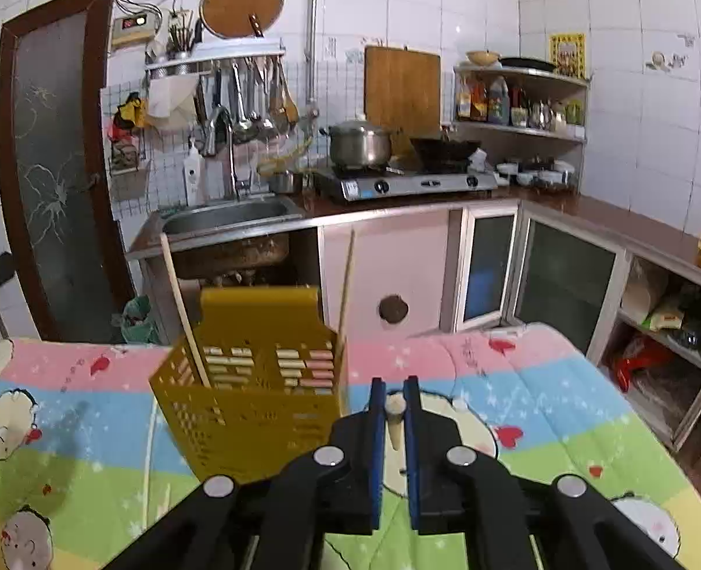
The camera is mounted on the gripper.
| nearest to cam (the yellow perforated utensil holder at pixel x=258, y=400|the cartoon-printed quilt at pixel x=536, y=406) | The yellow perforated utensil holder. |
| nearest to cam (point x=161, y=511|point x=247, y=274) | Point x=161, y=511. |
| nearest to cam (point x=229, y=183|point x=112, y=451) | Point x=112, y=451. |
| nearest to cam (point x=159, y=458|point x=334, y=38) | Point x=159, y=458. |
